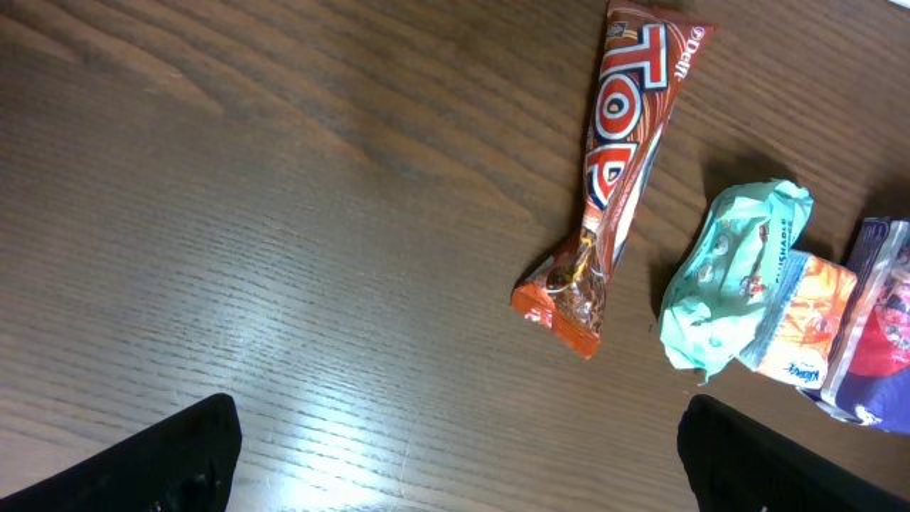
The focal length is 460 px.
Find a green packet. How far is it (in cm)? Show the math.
Pixel: (718, 296)
Opposite edges: (684, 367), (774, 181)
Apparent size = sqrt((774 - 684)^2 + (367 - 181)^2) = 207 px
Actual size: about 10.7 cm
Depth = focal length * actual size / apparent size = 460 * 10.7 / 207 = 23.8 cm
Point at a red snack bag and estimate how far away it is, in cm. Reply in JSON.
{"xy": [656, 40], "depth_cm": 20.9}
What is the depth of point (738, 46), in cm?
24.8
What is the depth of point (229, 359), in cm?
23.2
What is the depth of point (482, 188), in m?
0.238
